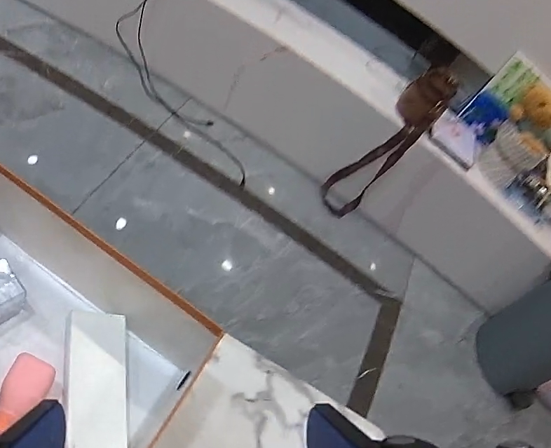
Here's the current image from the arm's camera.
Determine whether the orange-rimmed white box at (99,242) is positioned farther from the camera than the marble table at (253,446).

Nope.

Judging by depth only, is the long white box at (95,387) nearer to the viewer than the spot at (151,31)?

Yep.

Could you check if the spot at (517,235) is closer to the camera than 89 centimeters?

Nope.

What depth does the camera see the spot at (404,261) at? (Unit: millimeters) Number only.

1452

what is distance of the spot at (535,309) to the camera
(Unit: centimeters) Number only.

124.3

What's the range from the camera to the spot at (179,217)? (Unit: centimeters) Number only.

118.3

